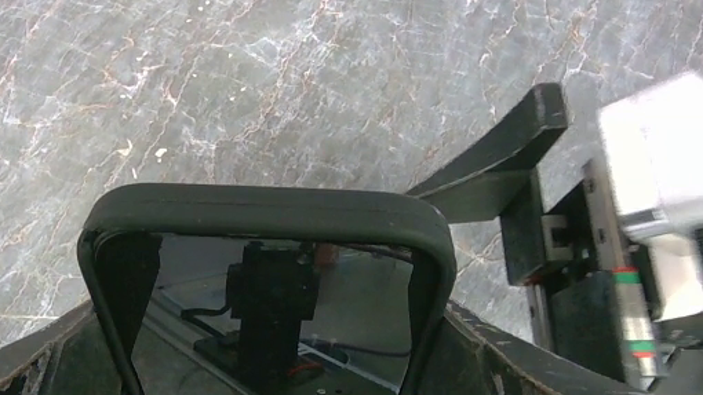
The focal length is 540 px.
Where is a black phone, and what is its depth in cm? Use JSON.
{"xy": [272, 314], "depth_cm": 11.2}
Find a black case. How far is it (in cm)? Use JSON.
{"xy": [330, 215], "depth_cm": 9.8}
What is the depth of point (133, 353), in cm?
12.3
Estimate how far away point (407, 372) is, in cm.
12.5
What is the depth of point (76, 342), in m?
0.105
